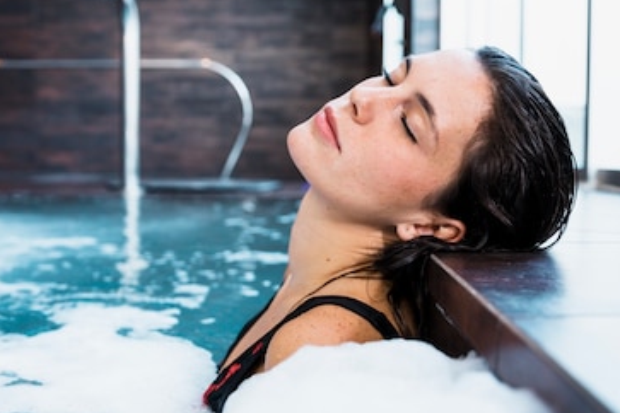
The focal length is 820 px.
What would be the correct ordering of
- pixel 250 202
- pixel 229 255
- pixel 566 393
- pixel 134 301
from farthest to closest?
pixel 250 202 > pixel 229 255 > pixel 134 301 > pixel 566 393

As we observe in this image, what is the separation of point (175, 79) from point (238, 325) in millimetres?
6250

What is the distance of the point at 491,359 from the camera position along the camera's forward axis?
872mm

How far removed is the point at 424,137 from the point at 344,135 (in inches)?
4.7

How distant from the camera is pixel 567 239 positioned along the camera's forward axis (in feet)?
5.08

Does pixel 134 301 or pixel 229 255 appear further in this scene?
pixel 229 255

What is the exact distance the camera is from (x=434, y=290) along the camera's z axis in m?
1.22

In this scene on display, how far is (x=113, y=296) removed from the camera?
2475mm

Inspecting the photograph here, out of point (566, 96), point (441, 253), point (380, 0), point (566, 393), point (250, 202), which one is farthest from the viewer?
point (380, 0)

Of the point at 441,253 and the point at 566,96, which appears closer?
the point at 441,253

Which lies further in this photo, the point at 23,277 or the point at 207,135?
the point at 207,135

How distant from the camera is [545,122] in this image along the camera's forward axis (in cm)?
124

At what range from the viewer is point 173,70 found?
320 inches

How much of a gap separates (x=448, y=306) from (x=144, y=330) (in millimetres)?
1156

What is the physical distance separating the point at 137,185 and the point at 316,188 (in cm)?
444

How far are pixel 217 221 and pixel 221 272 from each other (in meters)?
1.36

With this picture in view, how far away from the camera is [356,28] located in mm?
8212

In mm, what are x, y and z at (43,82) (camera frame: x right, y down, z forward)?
(-2661, -1237, 8203)

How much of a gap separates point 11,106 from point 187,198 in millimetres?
3770

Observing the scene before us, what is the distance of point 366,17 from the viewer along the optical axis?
26.7ft

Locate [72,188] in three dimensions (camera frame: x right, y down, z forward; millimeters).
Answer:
(-1591, -120, 5508)

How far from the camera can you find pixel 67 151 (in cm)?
829

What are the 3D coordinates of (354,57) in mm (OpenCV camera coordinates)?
(445, -1497, 8215)
